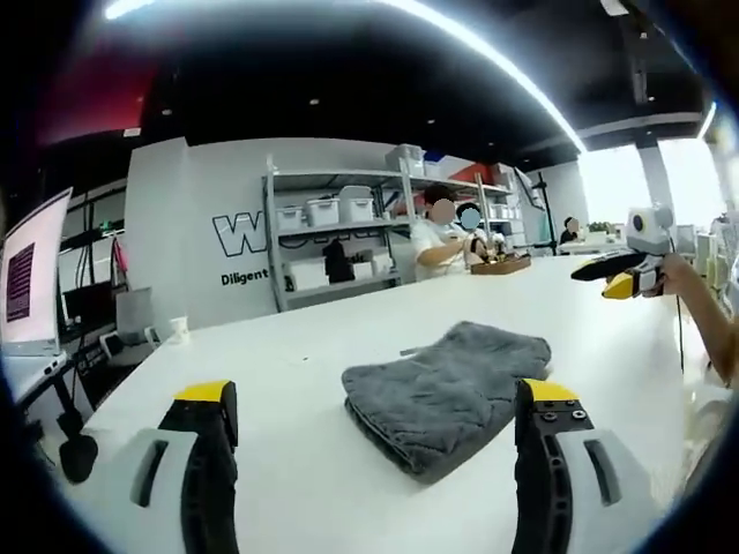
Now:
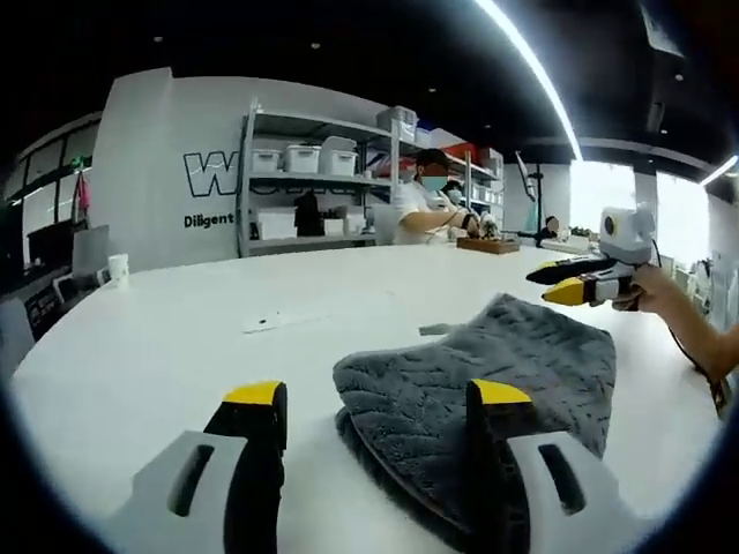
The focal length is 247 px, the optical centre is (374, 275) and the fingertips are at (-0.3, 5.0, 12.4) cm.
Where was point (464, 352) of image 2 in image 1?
[421, 363]
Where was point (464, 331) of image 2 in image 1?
[426, 350]
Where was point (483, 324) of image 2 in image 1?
[441, 344]
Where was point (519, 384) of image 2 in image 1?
[440, 379]
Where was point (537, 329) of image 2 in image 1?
[479, 343]
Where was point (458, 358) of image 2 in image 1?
[417, 366]
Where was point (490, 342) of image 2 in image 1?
[441, 355]
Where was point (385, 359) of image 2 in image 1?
[368, 369]
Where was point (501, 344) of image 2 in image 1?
[448, 356]
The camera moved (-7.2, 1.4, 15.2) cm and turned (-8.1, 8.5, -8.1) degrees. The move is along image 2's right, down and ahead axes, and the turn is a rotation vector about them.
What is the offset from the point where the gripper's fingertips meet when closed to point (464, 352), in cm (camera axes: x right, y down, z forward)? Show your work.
In image 1: (421, 363)
Lens distortion: small
Corrected for the turn = (421, 363) rotated by (8.1, -8.5, 8.1) degrees = (373, 327)
Parallax in x = 373 - 464 = -91 px
Pixels from centre = 373 - 374 = -1 px
Depth = (focal length * move right - pixels from centre * move ahead) / parallax = (247 * (-7.2) - (-1) * 15.2) / (-91) = (-1778.4 - (-15.2)) / (-91) = -1763.2 / (-91) = 19.4 cm
Right of the camera ~ 7.7 cm
Down from the camera ~ 6.5 cm
From the fingertips = (right, down, depth) - fingertips = (7.7, 6.5, 19.4) - (-0.3, 5.0, 12.4) = (8.0, 1.5, 7.0) cm
Between the fingers? no
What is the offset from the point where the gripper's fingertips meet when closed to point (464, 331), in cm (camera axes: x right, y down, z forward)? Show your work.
In image 1: (426, 350)
Lens distortion: small
Corrected for the turn = (426, 350) rotated by (8.1, -8.5, 8.1) degrees = (380, 316)
Parallax in x = 380 - 464 = -84 px
Pixels from centre = 380 - 374 = 6 px
Depth = (focal length * move right - pixels from centre * move ahead) / parallax = (247 * (-7.2) - 6 * 15.2) / (-84) = (-1778.4 - 91.2) / (-84) = -1869.6 / (-84) = 22.3 cm
Right of the camera ~ 8.7 cm
Down from the camera ~ 5.4 cm
From the fingertips = (right, down, depth) - fingertips = (8.7, 5.4, 22.3) - (-0.3, 5.0, 12.4) = (9.0, 0.4, 9.9) cm
Between the fingers? no
